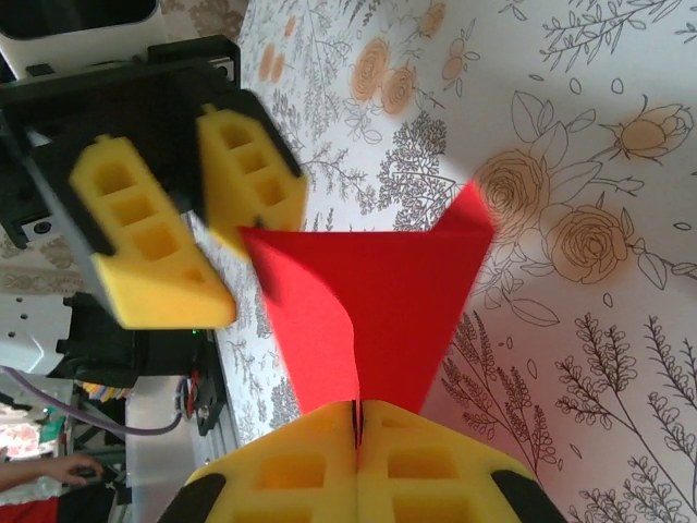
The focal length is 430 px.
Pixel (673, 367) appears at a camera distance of 12.0 centimeters.
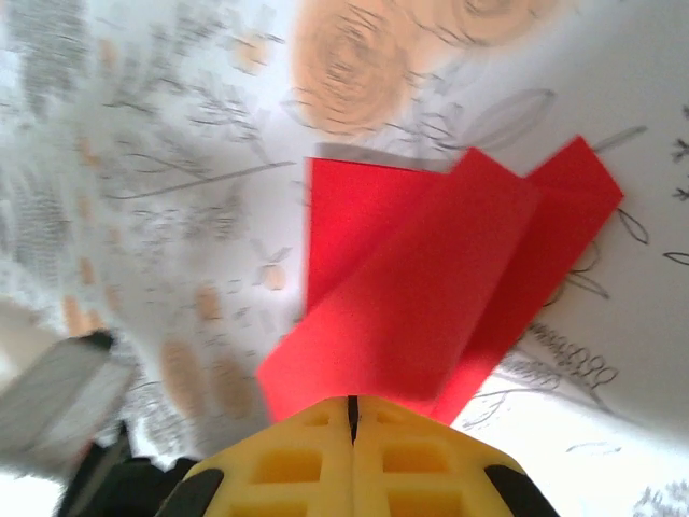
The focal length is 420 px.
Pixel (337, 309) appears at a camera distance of 12.4 centimeters.
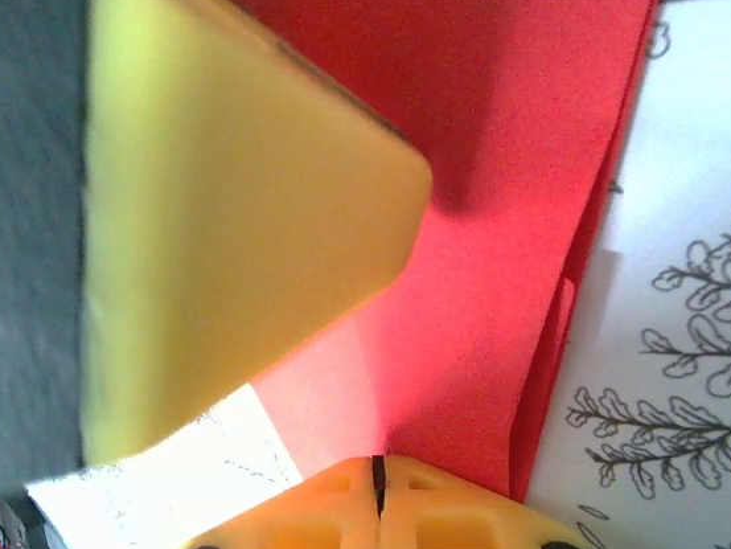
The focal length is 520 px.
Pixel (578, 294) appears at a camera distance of 6.2 centimeters.
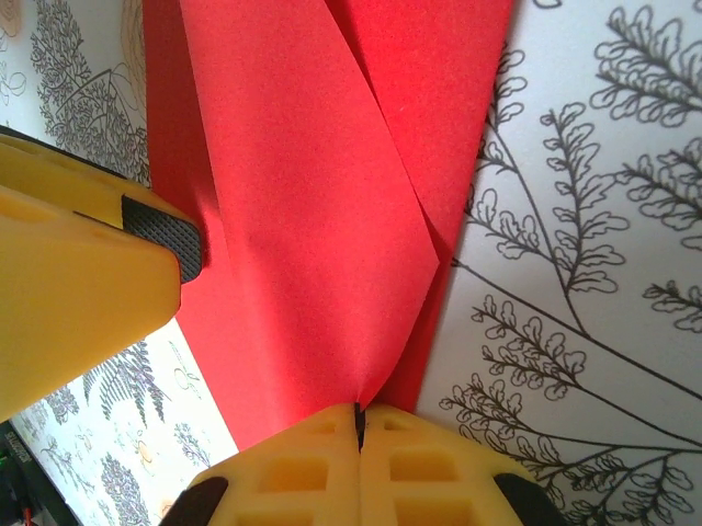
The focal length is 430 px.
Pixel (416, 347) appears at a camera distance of 8.1 centimeters.
